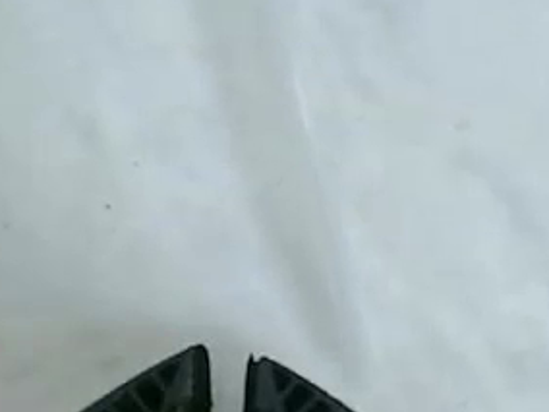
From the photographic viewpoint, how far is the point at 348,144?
0.426 feet

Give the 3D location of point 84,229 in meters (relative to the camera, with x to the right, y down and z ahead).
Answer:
(-0.030, 0.004, 0.136)

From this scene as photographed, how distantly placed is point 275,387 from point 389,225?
30 mm

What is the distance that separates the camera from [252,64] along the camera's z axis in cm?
13.0

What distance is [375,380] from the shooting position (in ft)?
0.442

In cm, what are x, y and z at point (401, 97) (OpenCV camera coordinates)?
(1.8, -1.5, 12.8)

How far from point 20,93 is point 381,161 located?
5.6 cm

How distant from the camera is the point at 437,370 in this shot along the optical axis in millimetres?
133

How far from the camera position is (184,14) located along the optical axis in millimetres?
130

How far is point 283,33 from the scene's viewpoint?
0.129m

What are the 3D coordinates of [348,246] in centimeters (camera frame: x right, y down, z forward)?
(1.1, 0.6, 13.2)

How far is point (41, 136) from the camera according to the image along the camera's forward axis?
13.5cm

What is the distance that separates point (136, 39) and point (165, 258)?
33 millimetres

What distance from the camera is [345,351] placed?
13.5cm

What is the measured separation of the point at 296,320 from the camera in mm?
135

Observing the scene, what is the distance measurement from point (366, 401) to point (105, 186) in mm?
52
